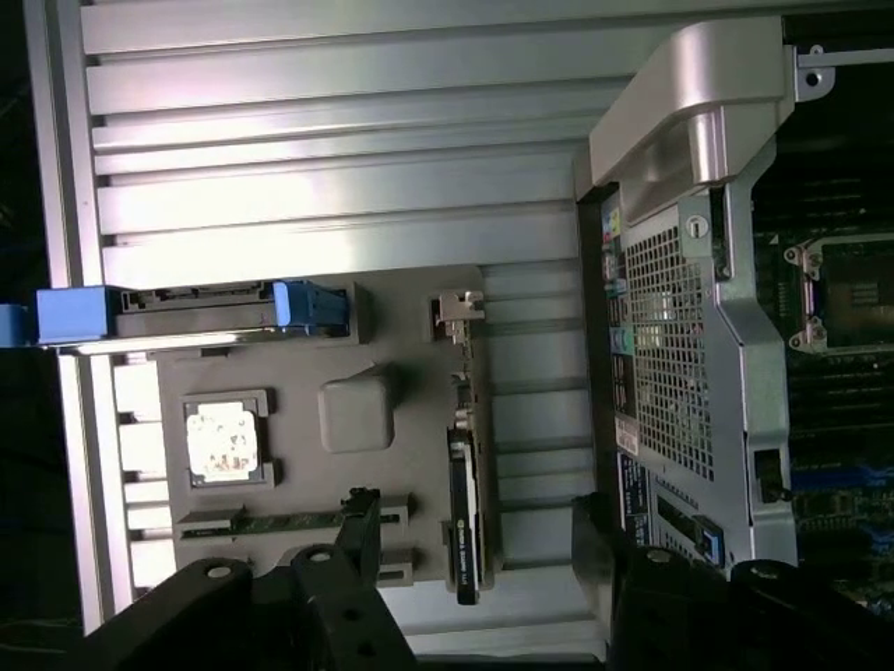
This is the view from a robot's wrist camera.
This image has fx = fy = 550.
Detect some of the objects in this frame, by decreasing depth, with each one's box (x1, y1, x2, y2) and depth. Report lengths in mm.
gray foam tray: [158, 267, 483, 580]; 366 mm
silver computer case: [574, 17, 879, 569]; 245 mm

